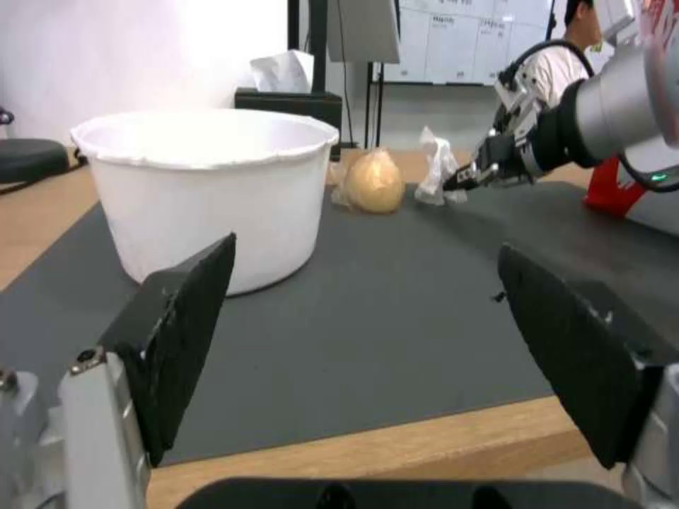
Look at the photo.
1. Relative to the camera, is point 391,50 nearer than point 387,92?
yes
2. Say the depth of point 421,463. Give it in centimeters.
18.4 centimeters
3. Report the point-to-point distance between point 387,92 and point 356,90. Give it in centimeters.
30.3 centimeters
4. Is point 150,419 in excess of 3 centimeters from the lens?
yes
5. In this picture, how far from the camera is point 356,90 in centimeters?
280.7 centimeters
